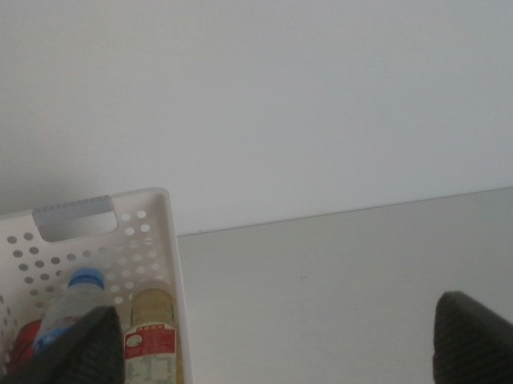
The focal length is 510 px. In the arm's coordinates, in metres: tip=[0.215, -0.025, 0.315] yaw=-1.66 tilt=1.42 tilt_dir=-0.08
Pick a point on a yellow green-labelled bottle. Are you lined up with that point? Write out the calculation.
Yellow green-labelled bottle: pixel (152, 340)
Spot straight below the gripper: below the image
Error right in the image ≈ -0.118 m
Error up in the image ≈ 0.231 m
Image right, in the arm's axes = (cos(yaw), sin(yaw)) = (cos(-1.66), sin(-1.66)) = (-0.089, -0.996)
Image up, in the arm's axes = (-sin(yaw), cos(yaw)) = (0.996, -0.089)
Move = error right * image right + error up * image up = -0.118 * (-0.089, -0.996) + 0.231 * (0.996, -0.089) = (0.241, 0.097) m
Target = tip + move = (0.215, -0.025) + (0.241, 0.097) = (0.456, 0.072) m
Distance to move = sqrt(0.241^2 + 0.097^2) = 0.260 m
Lined up (within 0.02 m)? 0.260 >= 0.02, so no
